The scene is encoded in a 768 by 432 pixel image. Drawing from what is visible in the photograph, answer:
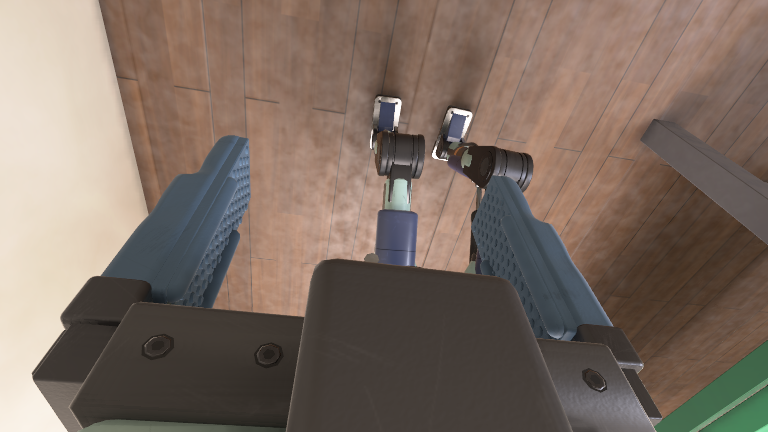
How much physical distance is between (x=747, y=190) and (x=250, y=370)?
111.9 cm

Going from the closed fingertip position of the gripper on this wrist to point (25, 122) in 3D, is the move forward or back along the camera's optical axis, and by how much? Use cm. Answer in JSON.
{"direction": "forward", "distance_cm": 56.6}

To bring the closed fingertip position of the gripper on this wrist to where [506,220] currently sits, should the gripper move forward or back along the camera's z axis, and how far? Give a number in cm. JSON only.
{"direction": "back", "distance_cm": 2.5}

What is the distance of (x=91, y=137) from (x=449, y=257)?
112.1cm

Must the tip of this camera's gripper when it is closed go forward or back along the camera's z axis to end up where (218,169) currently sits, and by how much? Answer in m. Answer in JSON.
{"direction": "back", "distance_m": 0.035}

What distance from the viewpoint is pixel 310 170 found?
1179mm

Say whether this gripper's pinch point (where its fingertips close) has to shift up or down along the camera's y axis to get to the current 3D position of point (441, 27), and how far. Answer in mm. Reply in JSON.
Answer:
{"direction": "up", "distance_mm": 450}

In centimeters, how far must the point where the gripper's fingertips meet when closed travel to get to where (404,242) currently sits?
50.5

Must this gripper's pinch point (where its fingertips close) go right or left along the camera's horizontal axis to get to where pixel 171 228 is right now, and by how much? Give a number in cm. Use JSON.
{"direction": "left", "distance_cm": 4.8}

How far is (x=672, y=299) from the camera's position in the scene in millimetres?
1615

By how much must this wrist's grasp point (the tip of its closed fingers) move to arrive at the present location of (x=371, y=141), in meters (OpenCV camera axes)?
(-0.028, -0.190, 0.886)

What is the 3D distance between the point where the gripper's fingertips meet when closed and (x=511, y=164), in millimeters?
598

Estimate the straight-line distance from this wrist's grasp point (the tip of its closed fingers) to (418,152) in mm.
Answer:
530

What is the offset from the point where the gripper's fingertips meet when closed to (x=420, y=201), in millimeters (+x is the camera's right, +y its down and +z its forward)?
(125, -35, 1106)

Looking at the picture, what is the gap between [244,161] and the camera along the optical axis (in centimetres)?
13.8

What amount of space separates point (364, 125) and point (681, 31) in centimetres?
83.9

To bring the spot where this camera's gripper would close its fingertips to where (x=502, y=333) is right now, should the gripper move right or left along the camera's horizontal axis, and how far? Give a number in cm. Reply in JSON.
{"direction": "right", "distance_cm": 2.1}

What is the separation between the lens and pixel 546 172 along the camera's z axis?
121.0 centimetres

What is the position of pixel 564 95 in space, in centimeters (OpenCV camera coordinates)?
(49.7, -33.2, 105.9)

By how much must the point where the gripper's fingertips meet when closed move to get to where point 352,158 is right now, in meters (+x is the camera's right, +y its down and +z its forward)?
(-0.089, -0.161, 1.000)
